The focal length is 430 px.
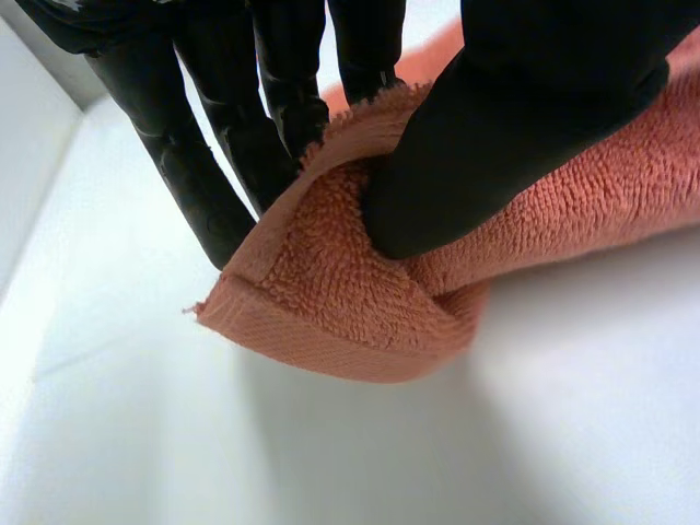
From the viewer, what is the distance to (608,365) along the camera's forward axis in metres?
0.180

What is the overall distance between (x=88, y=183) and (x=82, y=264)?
0.495 ft

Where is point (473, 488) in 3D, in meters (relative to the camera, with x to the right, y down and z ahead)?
(0.048, 0.088, 0.169)

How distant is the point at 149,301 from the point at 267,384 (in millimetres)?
125

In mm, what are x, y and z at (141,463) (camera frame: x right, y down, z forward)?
(-110, 103, 223)

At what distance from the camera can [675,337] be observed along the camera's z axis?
7.03 inches

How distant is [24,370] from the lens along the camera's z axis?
0.294m

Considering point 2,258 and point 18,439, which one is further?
point 2,258

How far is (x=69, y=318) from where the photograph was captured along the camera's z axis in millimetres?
314

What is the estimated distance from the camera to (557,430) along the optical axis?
0.172m

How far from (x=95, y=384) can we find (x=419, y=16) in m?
0.463

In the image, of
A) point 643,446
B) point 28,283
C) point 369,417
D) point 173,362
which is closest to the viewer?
point 643,446

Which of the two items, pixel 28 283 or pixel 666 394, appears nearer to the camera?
pixel 666 394

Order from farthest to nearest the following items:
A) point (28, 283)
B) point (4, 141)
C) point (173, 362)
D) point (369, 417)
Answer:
point (4, 141) > point (28, 283) > point (173, 362) > point (369, 417)

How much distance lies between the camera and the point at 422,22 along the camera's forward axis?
45.4 cm

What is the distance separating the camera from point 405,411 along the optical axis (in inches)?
7.68

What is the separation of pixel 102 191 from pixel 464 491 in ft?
1.424

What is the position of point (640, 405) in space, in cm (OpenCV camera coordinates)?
(11.5, 5.5, 16.9)

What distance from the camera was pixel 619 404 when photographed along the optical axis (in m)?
0.171

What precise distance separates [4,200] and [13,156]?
0.071 metres

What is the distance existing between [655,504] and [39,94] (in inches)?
28.76

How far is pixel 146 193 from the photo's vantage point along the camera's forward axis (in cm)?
40.1
